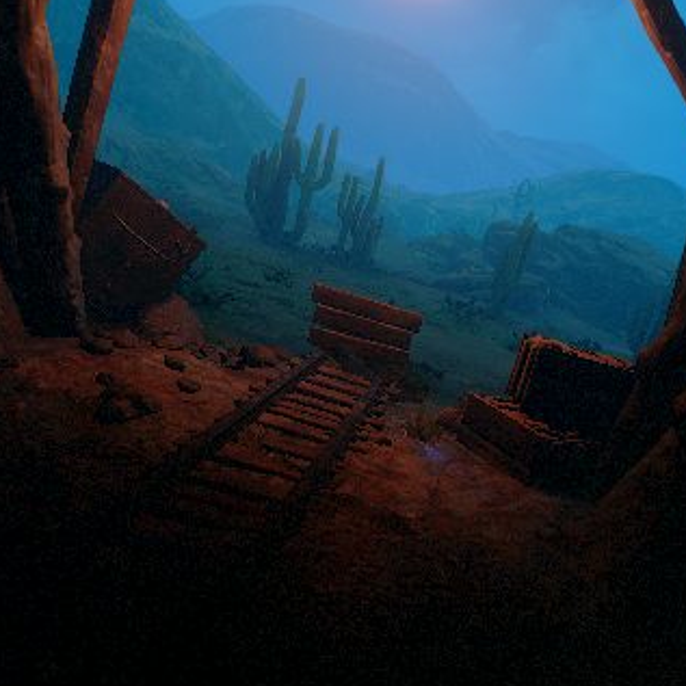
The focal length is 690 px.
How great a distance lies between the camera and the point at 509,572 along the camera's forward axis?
387 centimetres

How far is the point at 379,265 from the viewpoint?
98.7ft

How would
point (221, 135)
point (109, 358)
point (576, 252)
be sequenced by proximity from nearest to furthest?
point (109, 358) → point (576, 252) → point (221, 135)

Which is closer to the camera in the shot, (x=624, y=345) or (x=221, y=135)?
(x=624, y=345)

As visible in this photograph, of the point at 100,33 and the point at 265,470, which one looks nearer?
the point at 265,470

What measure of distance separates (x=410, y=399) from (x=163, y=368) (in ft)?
9.87

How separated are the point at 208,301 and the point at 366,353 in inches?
174

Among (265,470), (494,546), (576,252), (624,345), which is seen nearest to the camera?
(494,546)

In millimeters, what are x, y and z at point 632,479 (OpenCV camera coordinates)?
(1988, 934, 4412)

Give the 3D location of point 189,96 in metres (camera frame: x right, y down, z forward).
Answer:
(-10.26, -17.05, 55.63)

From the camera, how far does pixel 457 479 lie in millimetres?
5179

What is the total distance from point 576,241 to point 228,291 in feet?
91.0

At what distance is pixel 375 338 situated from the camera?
7611 millimetres

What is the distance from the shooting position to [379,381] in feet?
23.2

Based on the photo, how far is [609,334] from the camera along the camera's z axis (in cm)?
3078

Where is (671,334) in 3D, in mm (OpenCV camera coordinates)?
(2332, -65, 4634)

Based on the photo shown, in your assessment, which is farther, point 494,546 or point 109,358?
point 109,358

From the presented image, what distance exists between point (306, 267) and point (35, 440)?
15.4 metres

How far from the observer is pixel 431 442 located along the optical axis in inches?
232

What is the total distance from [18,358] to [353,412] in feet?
7.78

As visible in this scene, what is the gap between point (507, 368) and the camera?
13.8 metres

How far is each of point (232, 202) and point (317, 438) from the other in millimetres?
33964

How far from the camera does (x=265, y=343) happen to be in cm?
1037
